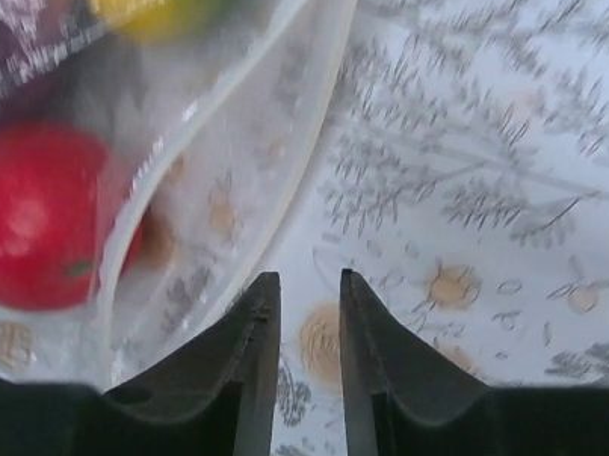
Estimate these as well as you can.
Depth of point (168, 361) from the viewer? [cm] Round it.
9 cm or so.
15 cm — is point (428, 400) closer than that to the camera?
Yes.
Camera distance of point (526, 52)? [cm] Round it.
21 cm, roughly.
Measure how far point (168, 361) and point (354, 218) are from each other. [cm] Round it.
Roughly 16 cm in a straight line.
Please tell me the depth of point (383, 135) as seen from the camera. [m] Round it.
About 0.23 m.
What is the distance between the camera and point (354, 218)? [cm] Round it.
24 cm.
